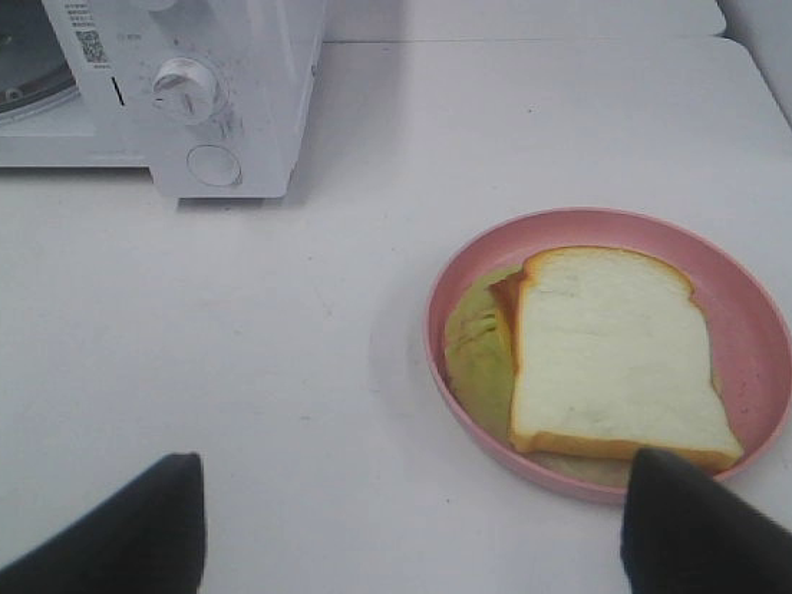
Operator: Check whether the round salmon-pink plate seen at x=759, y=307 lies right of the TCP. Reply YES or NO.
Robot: YES.
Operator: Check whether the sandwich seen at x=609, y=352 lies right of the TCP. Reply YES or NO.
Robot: YES.
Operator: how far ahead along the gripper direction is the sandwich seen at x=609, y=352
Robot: 9.6 in.
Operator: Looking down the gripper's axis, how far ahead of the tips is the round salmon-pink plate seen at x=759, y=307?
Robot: 11.8 in.
